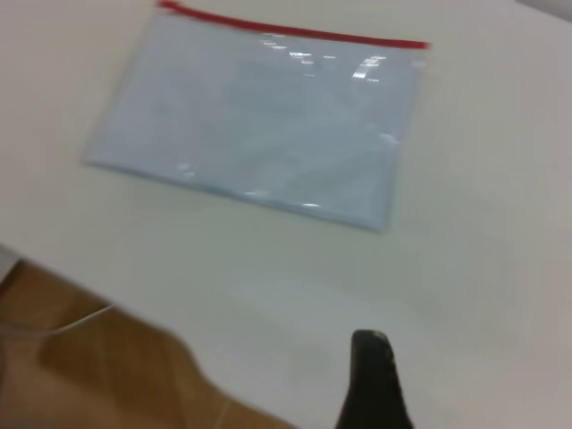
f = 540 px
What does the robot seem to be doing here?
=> It seems to be getting ready to handle the clear zip pouch.
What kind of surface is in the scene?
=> It is a plain white tabletop above a brown floor.
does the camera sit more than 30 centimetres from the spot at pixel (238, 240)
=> Yep
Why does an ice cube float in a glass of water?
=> Ice floats because it is less dense than liquid water.
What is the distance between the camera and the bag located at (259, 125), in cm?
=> From where the picture was taken, the bag located at (259, 125) is about 58.7 centimetres away.
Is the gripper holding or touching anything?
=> Nothing that can be seen
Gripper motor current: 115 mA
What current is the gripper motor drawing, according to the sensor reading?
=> The gripper motor is drawing 115 mA.
